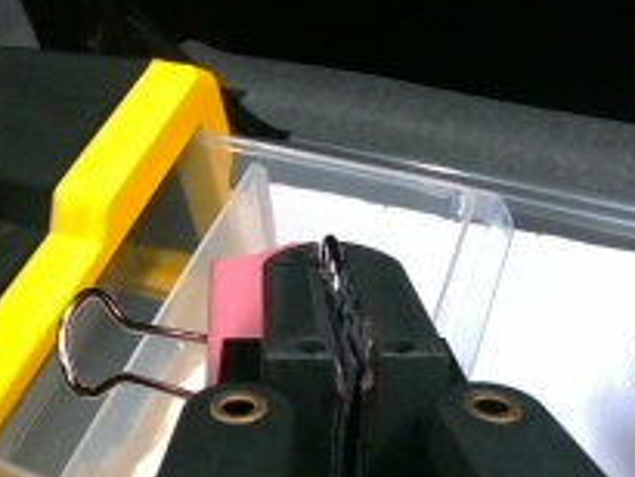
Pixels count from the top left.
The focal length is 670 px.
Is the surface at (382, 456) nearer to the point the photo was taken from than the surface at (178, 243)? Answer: Yes.
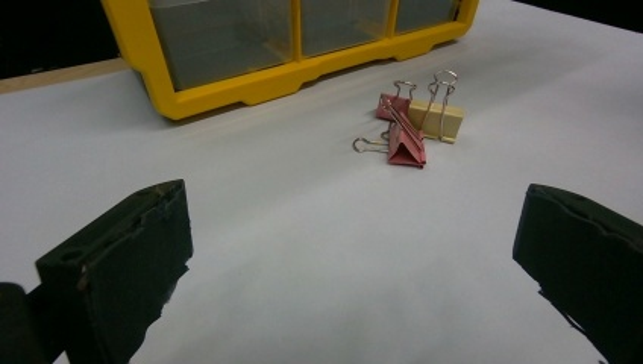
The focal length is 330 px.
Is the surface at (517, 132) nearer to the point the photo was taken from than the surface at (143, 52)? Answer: No.
